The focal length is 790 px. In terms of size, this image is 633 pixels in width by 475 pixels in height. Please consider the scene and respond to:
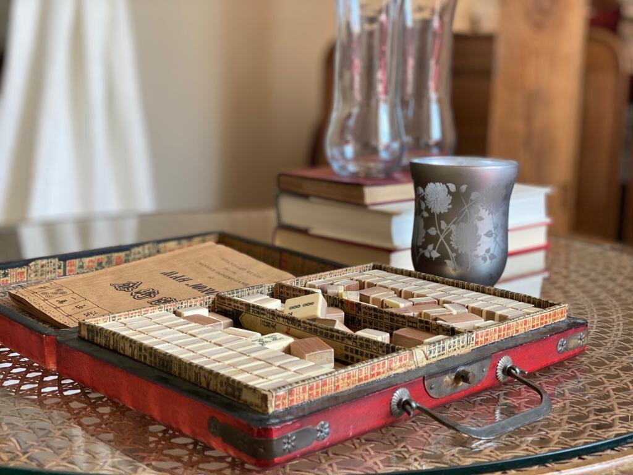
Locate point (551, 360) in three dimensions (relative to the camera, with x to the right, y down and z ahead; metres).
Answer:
(0.16, 0.09, 0.55)

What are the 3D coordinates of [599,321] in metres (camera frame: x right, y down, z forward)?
(0.25, 0.07, 0.69)

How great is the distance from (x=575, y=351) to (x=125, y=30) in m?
1.70

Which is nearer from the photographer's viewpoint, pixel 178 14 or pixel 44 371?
pixel 44 371

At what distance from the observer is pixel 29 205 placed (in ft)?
6.24

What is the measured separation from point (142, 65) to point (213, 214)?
124cm

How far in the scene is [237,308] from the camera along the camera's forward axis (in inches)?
21.3

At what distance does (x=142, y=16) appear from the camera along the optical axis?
2.33 m

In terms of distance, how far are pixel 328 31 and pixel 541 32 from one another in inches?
39.9

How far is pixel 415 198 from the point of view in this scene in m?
0.68

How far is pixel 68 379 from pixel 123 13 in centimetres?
165

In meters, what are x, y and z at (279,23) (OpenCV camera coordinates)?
(-0.13, -0.76, 2.78)

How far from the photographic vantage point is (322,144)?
269cm

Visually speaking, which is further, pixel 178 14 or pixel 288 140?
pixel 288 140

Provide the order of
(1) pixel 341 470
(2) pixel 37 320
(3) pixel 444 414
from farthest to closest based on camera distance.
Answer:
1. (2) pixel 37 320
2. (3) pixel 444 414
3. (1) pixel 341 470

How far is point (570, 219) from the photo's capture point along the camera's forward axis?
7.58 feet

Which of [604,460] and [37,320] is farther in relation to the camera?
[37,320]

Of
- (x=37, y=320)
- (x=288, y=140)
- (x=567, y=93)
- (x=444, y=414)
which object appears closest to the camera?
(x=444, y=414)

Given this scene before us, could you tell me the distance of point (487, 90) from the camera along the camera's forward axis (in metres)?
2.57

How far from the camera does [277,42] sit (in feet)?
9.14

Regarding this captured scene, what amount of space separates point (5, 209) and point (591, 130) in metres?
1.75

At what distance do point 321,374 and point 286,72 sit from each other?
2.52 m

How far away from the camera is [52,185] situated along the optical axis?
1.93m
